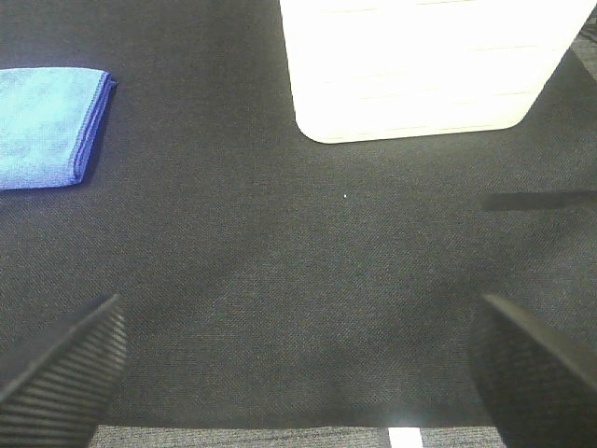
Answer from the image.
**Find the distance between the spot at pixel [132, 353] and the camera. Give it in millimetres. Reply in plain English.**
The distance between the lens and the spot at pixel [132, 353] is 323 mm.

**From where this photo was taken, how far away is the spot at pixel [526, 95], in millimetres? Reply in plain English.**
The camera sees the spot at pixel [526, 95] at a depth of 397 mm.

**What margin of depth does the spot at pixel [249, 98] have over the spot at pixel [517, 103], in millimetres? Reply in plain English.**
The depth offset of the spot at pixel [249, 98] relative to the spot at pixel [517, 103] is 76 mm.

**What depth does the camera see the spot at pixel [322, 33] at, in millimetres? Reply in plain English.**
The camera's distance to the spot at pixel [322, 33] comes out to 319 mm.

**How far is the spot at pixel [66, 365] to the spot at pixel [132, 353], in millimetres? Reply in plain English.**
As the crow flies, the spot at pixel [66, 365] to the spot at pixel [132, 353] is 258 mm.

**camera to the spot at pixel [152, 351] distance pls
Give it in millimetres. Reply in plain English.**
The spot at pixel [152, 351] sits 324 mm from the camera.

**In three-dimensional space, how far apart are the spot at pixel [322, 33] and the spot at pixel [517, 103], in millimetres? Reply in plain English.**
A straight line from the spot at pixel [322, 33] to the spot at pixel [517, 103] would be 194 mm long.

